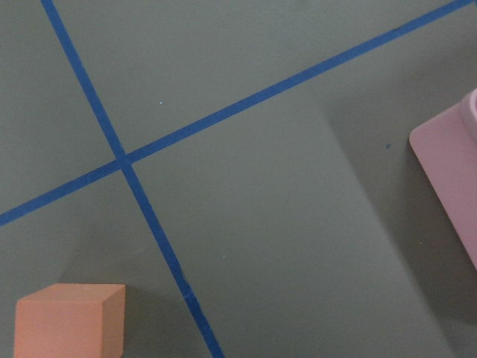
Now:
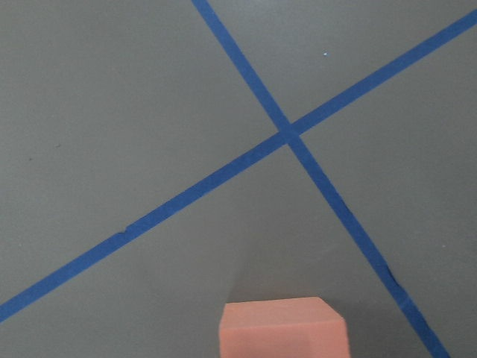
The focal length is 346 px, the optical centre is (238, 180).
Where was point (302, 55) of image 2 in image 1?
[143, 102]
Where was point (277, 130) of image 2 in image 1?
[115, 158]
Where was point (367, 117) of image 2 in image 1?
[184, 156]
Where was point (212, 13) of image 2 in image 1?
[77, 60]
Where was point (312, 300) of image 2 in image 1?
[114, 287]
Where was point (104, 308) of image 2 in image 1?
out of view
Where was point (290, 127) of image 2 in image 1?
[125, 156]
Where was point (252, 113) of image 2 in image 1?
[97, 143]
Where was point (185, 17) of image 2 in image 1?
[56, 61]
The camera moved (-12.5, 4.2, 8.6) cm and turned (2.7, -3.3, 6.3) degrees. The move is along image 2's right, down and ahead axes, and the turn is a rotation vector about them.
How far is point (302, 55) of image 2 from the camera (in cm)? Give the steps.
In image 1: (143, 102)
Lens distortion: small
With the camera's turn undone = (143, 102) rotated by (-2.7, 3.3, -6.3) degrees = (158, 129)
Parallax in x = 158 − 302 = -144 px
Pixels from centre = 158 − 238 = -80 px
Depth = (focal length × move right − pixels from centre × move ahead) / parallax = (346 × (-12.5) − (-80) × 8.6) / (-144) = (-4325 − (-688)) / (-144) = -3637 / (-144) = 25.3 cm
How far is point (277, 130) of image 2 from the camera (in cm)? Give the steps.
In image 1: (115, 158)
Lens distortion: small
With the camera's turn undone = (115, 158) rotated by (-2.7, 3.3, -6.3) degrees = (136, 187)
Parallax in x = 136 − 277 = -141 px
Pixels from centre = 136 − 238 = -102 px
Depth = (focal length × move right − pixels from centre × move ahead) / parallax = (346 × (-12.5) − (-102) × 8.6) / (-141) = (-4325 − (-877.2)) / (-141) = -3447.8 / (-141) = 24.5 cm
